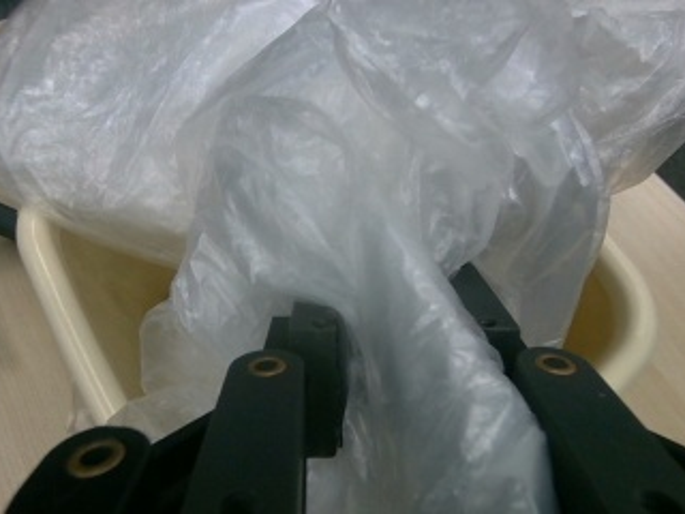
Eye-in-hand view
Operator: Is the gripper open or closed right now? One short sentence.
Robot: The gripper is partly open, with its fingers apart on either side of some clear plastic.
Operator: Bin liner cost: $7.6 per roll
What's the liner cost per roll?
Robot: $7.6 per roll
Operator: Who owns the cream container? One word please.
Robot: Unknown
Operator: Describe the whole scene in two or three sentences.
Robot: A dark two-finger gripper is reaching toward a big pile of crumpled, translucent plastic. The plastic is draped over a cream-coloured container with a rounded rim, which sits on a light wood-look surface.
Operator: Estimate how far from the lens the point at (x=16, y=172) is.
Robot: 11.9 centimetres
